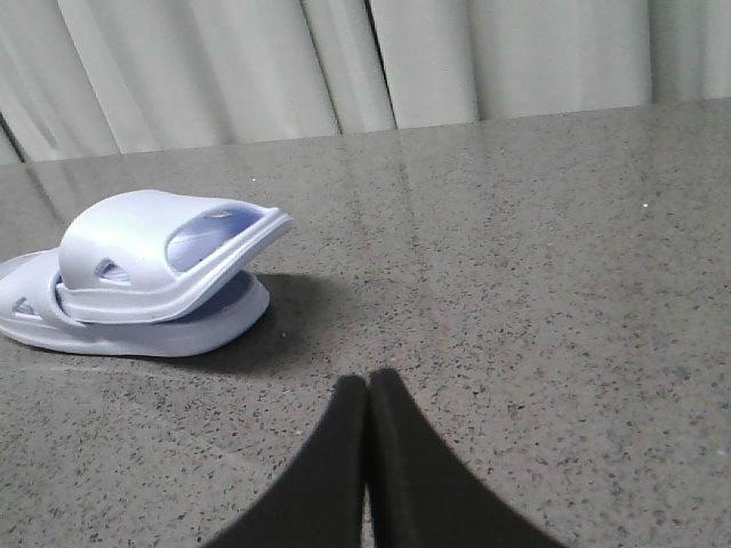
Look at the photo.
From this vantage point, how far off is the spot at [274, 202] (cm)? It's about 54.4 cm away.
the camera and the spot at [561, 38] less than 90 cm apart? yep
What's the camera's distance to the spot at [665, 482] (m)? Maybe 0.215 m.
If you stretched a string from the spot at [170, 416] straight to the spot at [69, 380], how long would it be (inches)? About 3.9 in.
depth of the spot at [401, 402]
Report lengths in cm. Approximately 9.7 cm.
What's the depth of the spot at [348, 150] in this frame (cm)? Roughly 62.5 cm.
